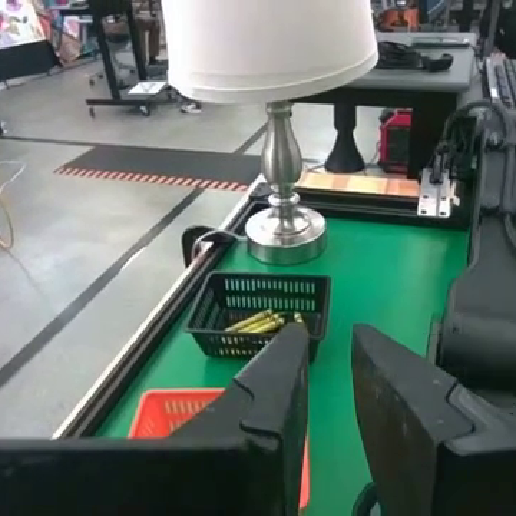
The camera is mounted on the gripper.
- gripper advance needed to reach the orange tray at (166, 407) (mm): 265
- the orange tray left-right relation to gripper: left
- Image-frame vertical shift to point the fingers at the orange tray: down
